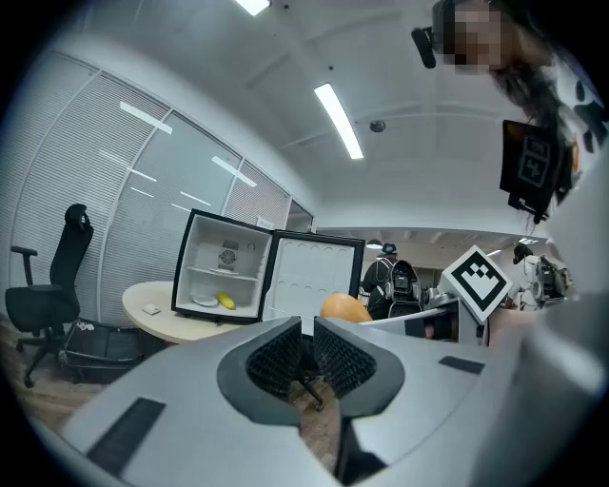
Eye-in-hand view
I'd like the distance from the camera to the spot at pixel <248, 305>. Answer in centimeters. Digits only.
72.7
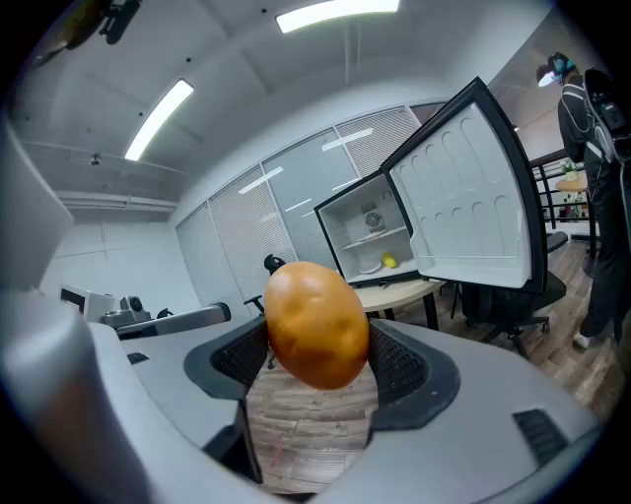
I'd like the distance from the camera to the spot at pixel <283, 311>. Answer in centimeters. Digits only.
7.9
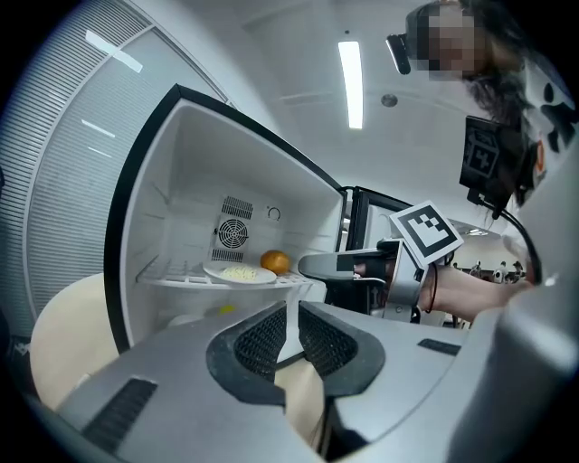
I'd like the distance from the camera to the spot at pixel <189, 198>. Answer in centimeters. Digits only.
28.2
